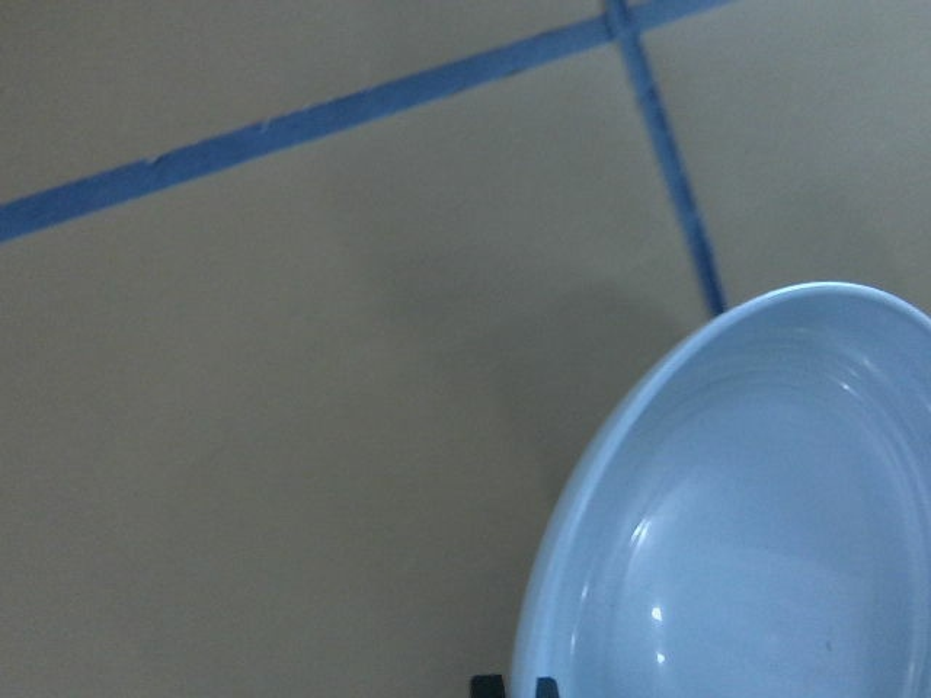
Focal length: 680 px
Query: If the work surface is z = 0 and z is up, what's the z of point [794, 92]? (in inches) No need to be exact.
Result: 0 in
